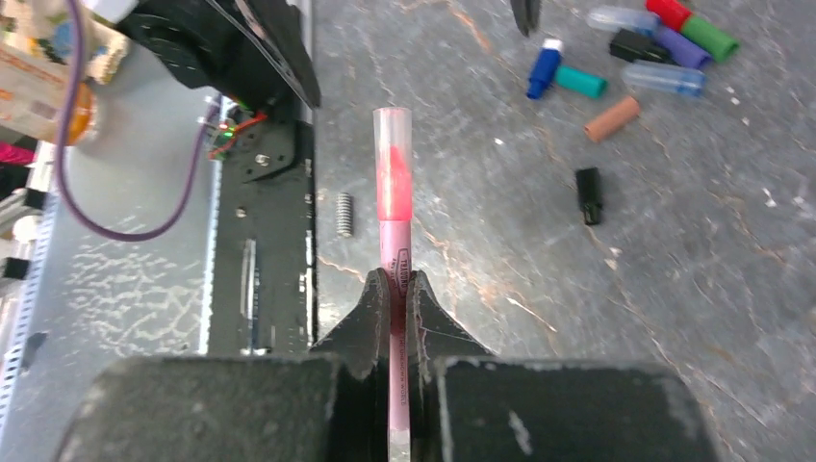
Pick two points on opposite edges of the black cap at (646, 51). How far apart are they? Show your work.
Physical size ~ 3.6 cm
Edge pixels: (612, 40), (671, 60)
Apparent size = sqrt((671 - 612)**2 + (60 - 40)**2) = 62 px
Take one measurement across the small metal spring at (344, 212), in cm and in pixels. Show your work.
Physical size ~ 3.7 cm
Edge pixels: (344, 192), (344, 237)
Apparent size = 237 - 192 = 45 px
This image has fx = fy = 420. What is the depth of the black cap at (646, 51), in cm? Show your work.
Distance from the camera = focal length * physical size / apparent size = 420 * 3.6 / 62 = 24.4 cm
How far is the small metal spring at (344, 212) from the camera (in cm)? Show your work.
Distance from the camera = focal length * physical size / apparent size = 420 * 3.7 / 45 = 34.5 cm
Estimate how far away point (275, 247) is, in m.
0.36
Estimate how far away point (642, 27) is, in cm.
25.8
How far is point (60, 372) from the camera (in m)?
0.47
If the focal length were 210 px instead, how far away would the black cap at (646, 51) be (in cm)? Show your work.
Distance from the camera = focal length * physical size / apparent size = 210 * 3.6 / 62 = 12.2 cm
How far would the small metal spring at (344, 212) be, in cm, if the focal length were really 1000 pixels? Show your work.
Distance from the camera = focal length * physical size / apparent size = 1000 * 3.7 / 45 = 82.2 cm
